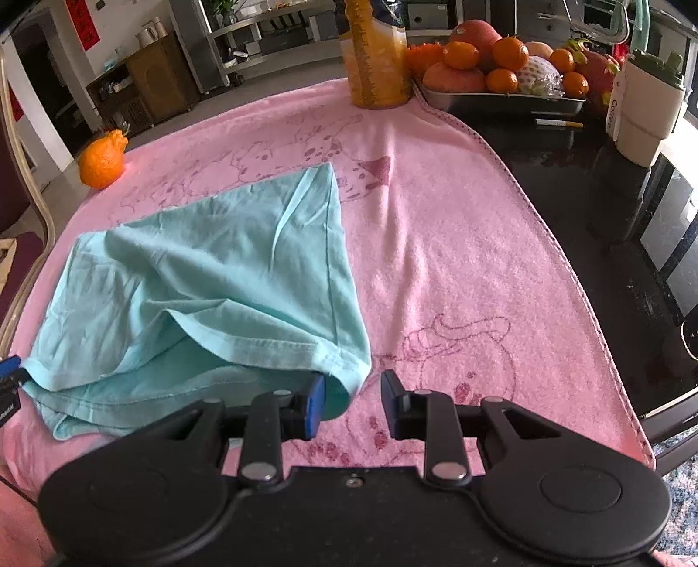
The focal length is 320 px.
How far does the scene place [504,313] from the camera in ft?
0.646

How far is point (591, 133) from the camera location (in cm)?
31.3

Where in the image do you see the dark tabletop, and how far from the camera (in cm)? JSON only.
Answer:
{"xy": [611, 227], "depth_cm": 22.2}

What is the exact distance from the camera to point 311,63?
71.51 inches

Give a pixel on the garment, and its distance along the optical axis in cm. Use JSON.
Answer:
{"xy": [210, 279], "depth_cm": 23.2}

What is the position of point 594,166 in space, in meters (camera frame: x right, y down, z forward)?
(0.272, -0.155, 0.272)

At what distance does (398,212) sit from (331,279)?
8.8 centimetres

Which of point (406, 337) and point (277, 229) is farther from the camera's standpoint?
point (277, 229)

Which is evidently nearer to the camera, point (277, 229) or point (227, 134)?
point (277, 229)

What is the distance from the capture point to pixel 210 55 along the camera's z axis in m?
1.530

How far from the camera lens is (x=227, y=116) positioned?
0.471m

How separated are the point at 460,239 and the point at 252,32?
2.289m

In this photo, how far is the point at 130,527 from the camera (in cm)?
3.4

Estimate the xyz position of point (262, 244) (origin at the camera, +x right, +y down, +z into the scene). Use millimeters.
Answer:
(-74, -46, 248)

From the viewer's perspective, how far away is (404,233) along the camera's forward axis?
24.7 cm

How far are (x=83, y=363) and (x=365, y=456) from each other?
0.885 ft

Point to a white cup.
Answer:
[646,109]

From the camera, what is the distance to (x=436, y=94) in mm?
329

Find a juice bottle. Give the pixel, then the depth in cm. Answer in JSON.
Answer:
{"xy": [375, 52], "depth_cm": 31.7}

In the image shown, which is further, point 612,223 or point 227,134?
point 227,134

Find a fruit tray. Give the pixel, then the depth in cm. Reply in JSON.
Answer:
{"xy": [501, 103], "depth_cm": 31.9}

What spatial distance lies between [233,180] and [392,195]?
0.635 feet
